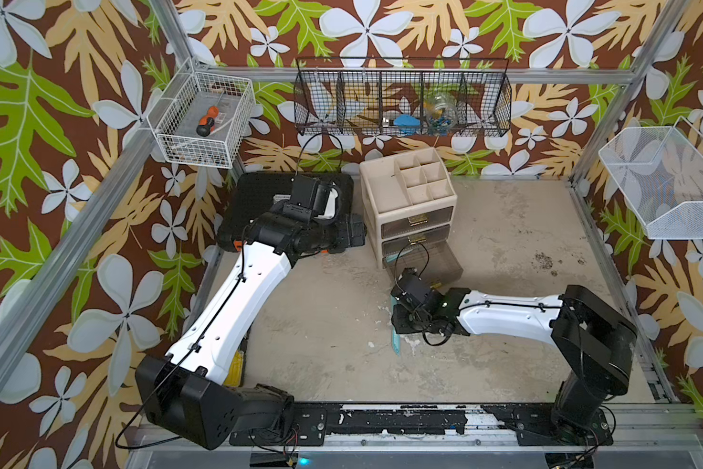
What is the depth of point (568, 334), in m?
0.461
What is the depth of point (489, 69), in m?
0.953
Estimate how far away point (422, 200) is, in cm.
84.9
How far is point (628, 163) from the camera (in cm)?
101.1
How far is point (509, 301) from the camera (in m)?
0.566
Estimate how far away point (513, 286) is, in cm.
98.3
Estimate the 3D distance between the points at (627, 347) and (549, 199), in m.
0.788
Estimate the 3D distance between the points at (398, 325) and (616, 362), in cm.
42.9
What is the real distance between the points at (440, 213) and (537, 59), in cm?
49.4
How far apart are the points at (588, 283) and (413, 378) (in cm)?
55.9
